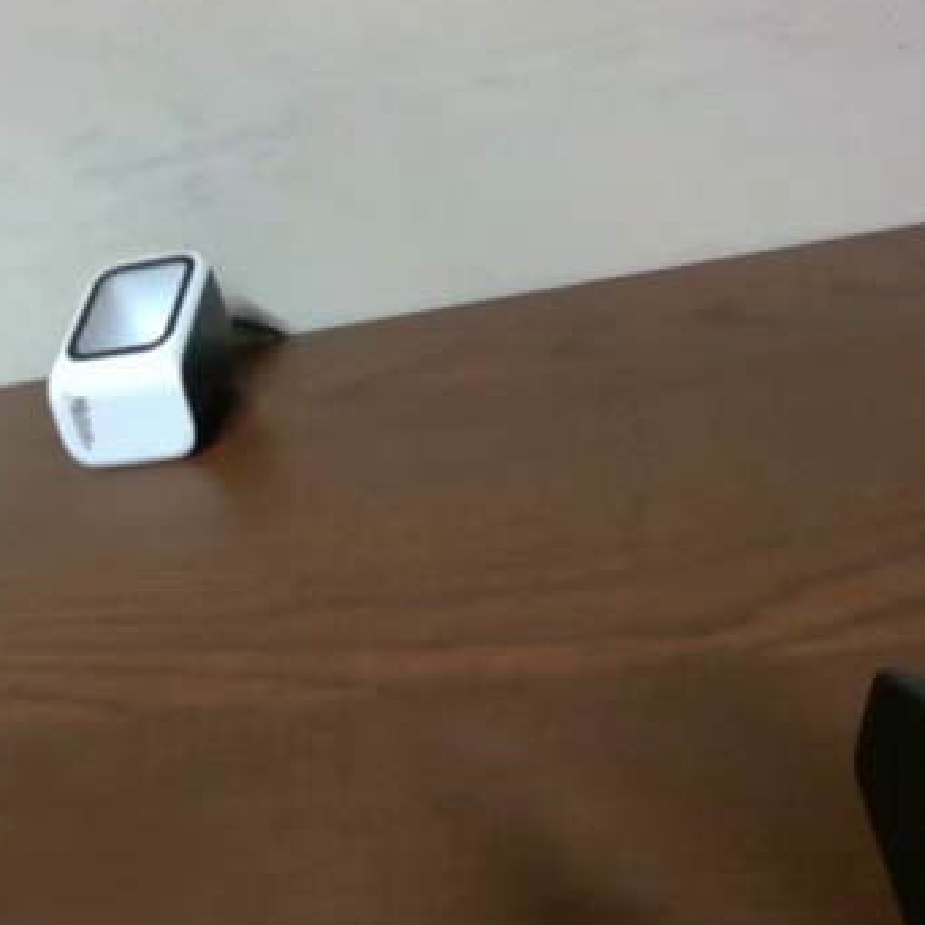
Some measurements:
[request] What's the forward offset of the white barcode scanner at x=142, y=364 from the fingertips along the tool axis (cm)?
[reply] About 39.7 cm.
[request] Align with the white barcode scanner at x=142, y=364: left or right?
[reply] Left.
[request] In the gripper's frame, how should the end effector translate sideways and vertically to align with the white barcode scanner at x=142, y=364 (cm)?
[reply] 14.3 cm left, 9.3 cm down.
